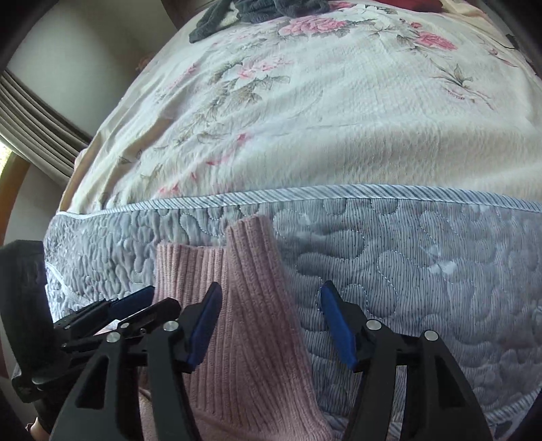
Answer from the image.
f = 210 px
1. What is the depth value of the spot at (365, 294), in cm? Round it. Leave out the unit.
11
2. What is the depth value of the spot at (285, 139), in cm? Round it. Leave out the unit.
15
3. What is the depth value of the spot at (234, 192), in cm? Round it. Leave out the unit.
17
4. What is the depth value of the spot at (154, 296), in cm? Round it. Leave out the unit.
17
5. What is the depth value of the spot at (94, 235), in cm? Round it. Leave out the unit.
23
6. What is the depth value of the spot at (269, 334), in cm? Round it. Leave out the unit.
10
